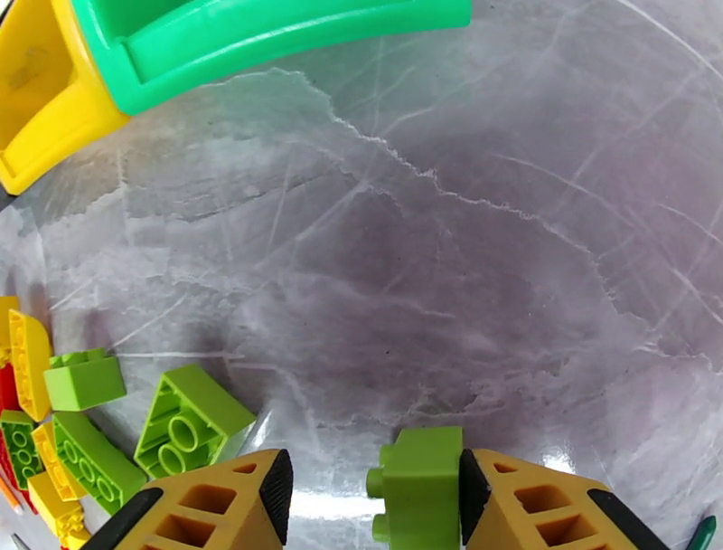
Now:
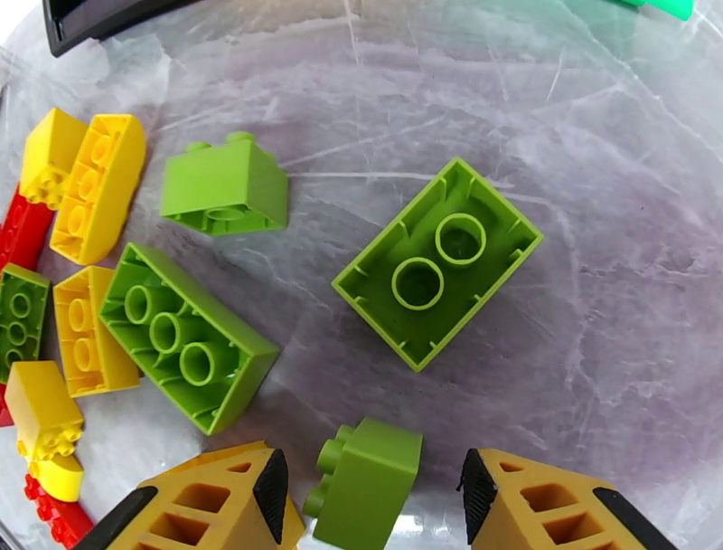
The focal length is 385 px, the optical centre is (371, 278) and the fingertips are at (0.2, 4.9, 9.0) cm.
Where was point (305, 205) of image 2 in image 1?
[130, 379]
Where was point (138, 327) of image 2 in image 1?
[75, 464]
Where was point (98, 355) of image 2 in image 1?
[64, 477]
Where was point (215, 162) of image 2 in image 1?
[60, 380]
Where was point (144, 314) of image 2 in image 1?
[74, 457]
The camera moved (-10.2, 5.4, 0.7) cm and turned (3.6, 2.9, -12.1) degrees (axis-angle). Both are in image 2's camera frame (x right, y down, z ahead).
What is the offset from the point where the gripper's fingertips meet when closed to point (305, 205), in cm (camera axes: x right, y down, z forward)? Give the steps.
Match in image 1: (130, 379)
Lens distortion: too large to triangulate
Depth by eye ~ 12.7 cm
Right of the camera = (x - centre x) * depth / focal length = (305 - 371) * 12.7 / 385 = -2.2 cm
Down from the camera = (y - centre y) * depth / focal length = (205 - 278) * 12.7 / 385 = -2.4 cm
From the fingertips = (right, down, depth) - fingertips = (-2.2, -2.4, 12.7) - (0.2, 4.9, 9.0) = (-2.4, -7.3, 3.7) cm
Would the fingertips close on that exact spot? no
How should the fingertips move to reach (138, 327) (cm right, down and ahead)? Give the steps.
Match in image 1: (75, 464)
Lens distortion: too large to triangulate
Depth by eye ~ 12.0 cm
Right of the camera ~ -8.5 cm
Down from the camera ~ 1.8 cm
From the fingertips = (right, down, depth) - fingertips = (-8.5, 1.8, 12.0) - (0.2, 4.9, 9.0) = (-8.7, -3.1, 3.0) cm
Would the fingertips close on that exact spot? no
